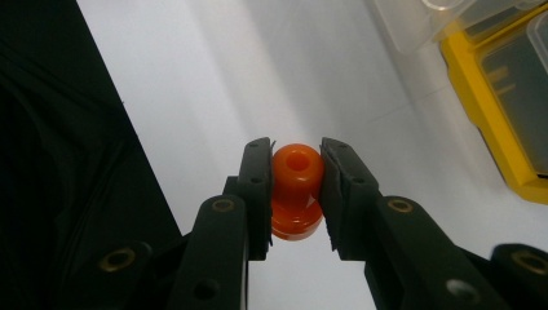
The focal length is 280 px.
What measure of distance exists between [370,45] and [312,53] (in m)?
0.055

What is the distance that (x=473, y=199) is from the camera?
25.9 cm

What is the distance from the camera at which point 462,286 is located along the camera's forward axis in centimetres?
4.8

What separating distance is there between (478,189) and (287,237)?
233 mm

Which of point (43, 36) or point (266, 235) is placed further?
point (43, 36)

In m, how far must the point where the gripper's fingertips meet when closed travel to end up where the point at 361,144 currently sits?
0.173

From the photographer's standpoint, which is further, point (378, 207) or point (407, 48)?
point (407, 48)

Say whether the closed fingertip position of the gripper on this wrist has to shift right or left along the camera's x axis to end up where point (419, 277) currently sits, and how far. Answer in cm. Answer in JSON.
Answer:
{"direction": "right", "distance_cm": 1.7}

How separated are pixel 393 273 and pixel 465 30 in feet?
0.818

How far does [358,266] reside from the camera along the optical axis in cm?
26.6

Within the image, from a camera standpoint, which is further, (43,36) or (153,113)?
(43,36)

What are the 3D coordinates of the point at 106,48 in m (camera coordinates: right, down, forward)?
(-0.171, -0.109, 0.285)

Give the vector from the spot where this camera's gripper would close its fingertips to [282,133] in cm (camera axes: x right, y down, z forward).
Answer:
(0.0, -2.7, 16.1)

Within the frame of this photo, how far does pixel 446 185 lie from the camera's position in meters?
0.261

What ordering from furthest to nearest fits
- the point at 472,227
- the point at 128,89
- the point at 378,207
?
the point at 128,89 → the point at 472,227 → the point at 378,207

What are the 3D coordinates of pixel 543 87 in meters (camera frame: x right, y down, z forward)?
(0.179, -0.045, 0.186)

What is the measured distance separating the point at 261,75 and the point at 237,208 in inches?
8.75

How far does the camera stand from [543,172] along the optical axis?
0.219 m

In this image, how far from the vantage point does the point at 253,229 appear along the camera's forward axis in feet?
0.259

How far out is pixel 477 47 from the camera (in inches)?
8.83

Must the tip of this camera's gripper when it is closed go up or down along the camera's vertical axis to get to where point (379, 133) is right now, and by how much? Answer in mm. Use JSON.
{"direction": "up", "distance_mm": 26}

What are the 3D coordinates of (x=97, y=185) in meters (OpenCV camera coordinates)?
(-0.239, 0.042, 0.380)

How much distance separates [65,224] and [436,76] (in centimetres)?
46.8

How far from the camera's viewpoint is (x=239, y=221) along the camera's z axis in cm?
6.7

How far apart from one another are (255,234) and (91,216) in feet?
1.250

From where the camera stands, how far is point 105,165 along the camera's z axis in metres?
0.387

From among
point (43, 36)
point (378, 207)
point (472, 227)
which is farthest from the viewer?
point (43, 36)
